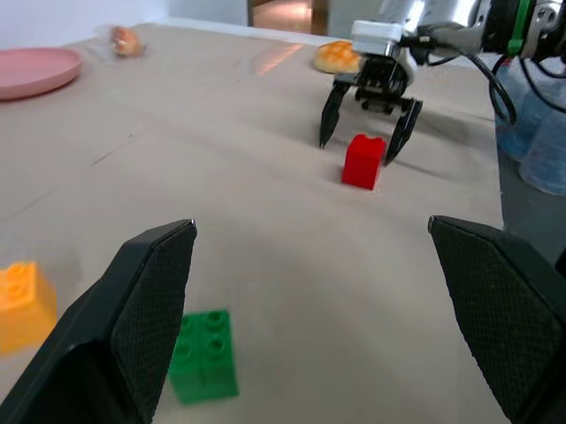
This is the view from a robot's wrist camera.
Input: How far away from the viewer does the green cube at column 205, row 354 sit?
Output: 6.3in.
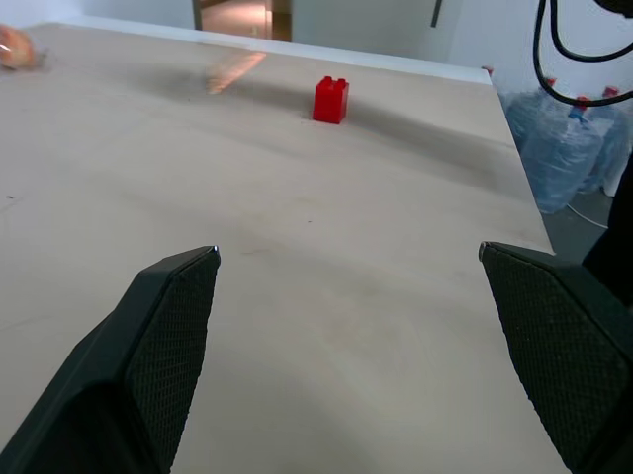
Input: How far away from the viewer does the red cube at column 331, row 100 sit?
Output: 16.5in.
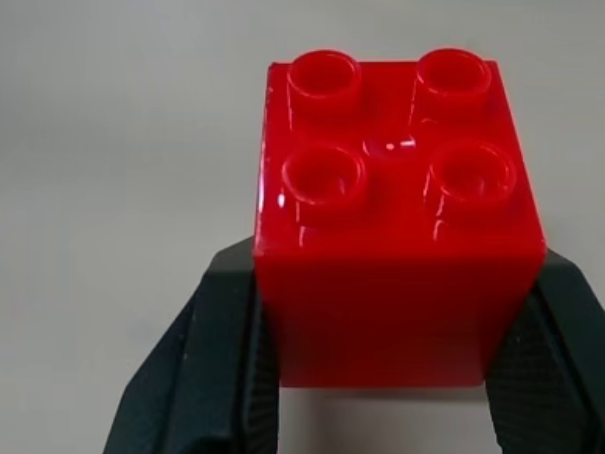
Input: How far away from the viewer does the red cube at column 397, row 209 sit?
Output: 2.8in.
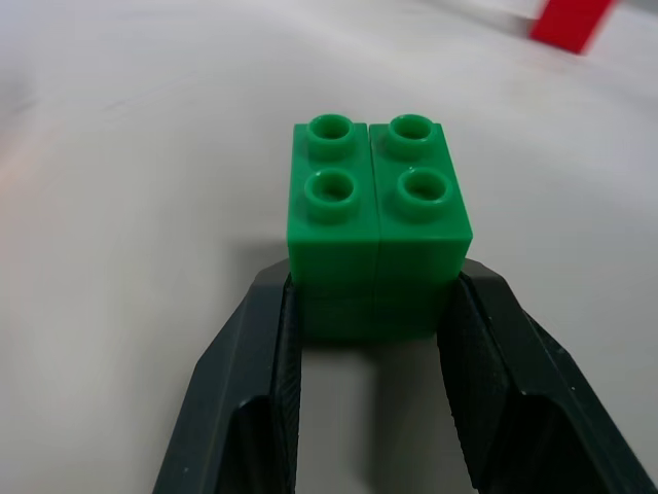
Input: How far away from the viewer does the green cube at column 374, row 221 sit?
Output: 2.9in.
